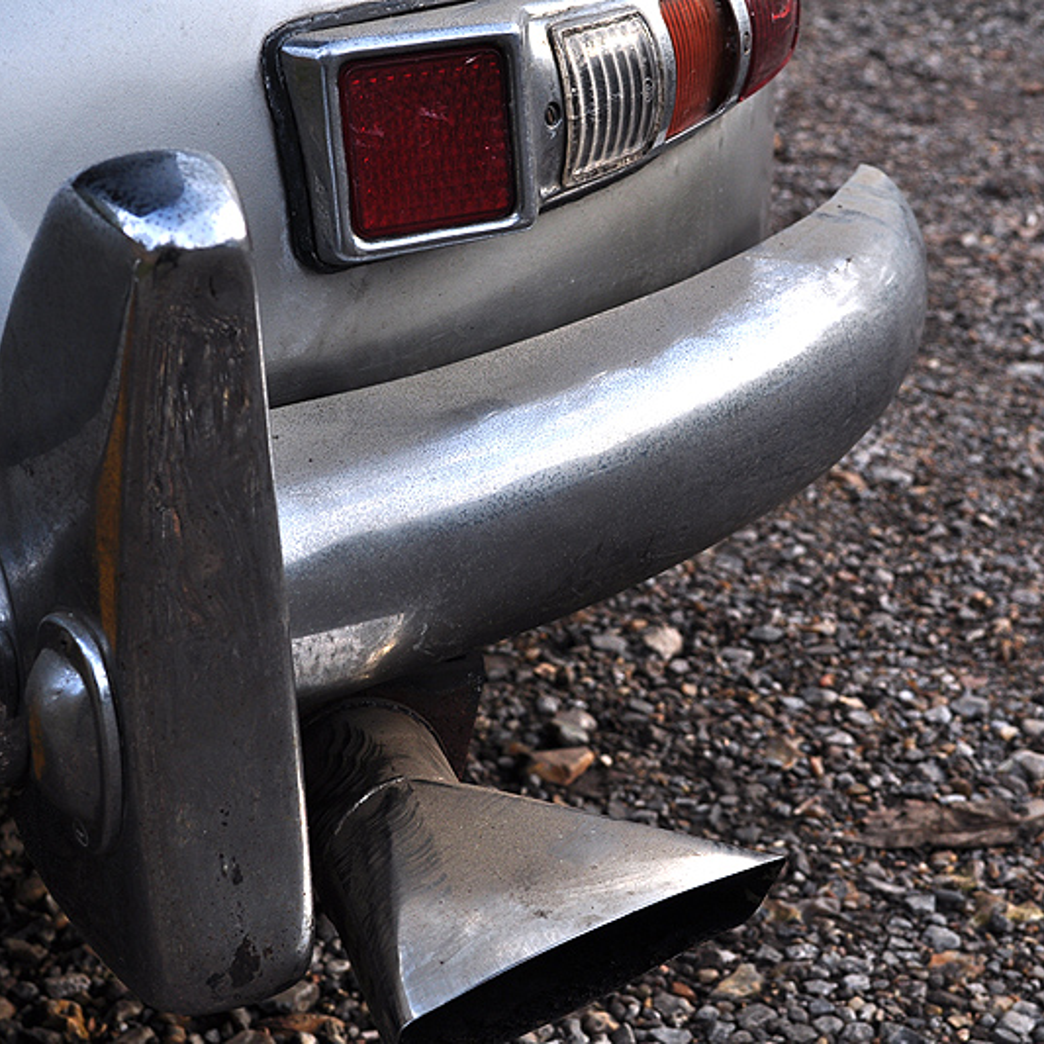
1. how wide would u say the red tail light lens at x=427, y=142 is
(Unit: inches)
2.7 in.
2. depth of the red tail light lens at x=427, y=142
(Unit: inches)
35.5 in.
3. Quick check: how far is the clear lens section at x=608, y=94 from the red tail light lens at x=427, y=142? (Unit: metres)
0.089 m.
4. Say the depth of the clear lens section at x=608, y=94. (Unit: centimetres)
95.6 cm.
